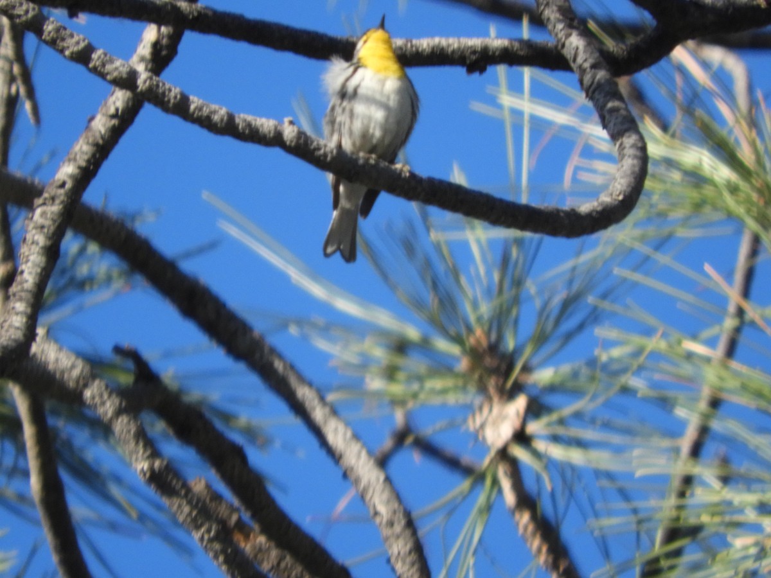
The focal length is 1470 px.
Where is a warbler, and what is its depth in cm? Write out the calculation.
Position in the image: (365, 126)
Edges: (342, 255), (384, 15)
Size in pixels = √((384 - 342)² + (255 - 15)²) = 244 px
Actual size ≈ 12.3 cm
Distance = focal length × actual size / size in pixels = 1470 × 12.3 / 244 = 74.1 cm
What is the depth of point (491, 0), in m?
0.570
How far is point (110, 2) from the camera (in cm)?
50.5
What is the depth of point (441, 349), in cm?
65.7
